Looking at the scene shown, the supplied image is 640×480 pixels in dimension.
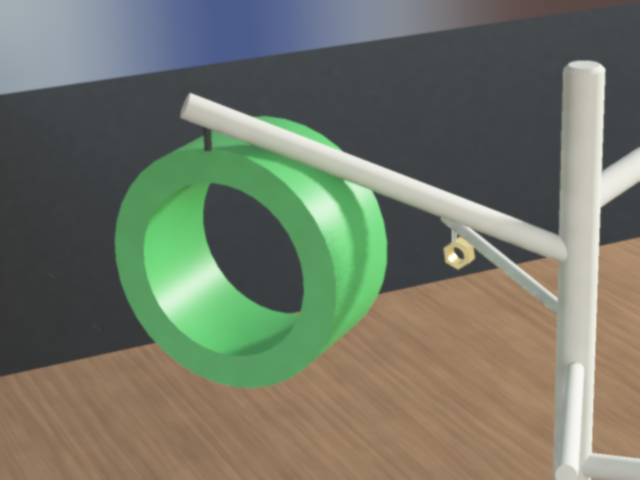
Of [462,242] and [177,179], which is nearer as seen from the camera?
[177,179]

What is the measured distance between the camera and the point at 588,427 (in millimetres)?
677

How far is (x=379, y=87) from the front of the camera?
16.362ft

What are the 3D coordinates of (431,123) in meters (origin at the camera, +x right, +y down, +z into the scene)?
(0.332, -0.347, 4.589)

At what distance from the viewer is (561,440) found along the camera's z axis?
21.73 inches

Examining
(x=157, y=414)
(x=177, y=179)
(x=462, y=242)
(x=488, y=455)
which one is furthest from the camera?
(x=157, y=414)

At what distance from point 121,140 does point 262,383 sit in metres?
3.938

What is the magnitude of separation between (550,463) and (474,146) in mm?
3334

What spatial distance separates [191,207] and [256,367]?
8.1cm

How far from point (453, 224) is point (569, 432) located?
0.667 feet

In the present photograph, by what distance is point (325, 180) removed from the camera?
62.3 centimetres

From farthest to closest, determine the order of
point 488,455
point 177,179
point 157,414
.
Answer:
1. point 157,414
2. point 488,455
3. point 177,179

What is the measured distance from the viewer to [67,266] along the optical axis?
3.593m

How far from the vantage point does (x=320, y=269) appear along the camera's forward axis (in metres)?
0.611

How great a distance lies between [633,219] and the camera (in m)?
3.769

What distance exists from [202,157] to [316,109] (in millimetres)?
4167

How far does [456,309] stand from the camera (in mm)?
1322

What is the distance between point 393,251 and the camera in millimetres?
3618

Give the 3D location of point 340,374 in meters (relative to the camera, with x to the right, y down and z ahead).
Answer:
(0.016, 0.105, 1.209)

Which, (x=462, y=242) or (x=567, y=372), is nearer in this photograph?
(x=567, y=372)

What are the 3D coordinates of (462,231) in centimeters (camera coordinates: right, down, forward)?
(6.8, -0.4, 73.8)
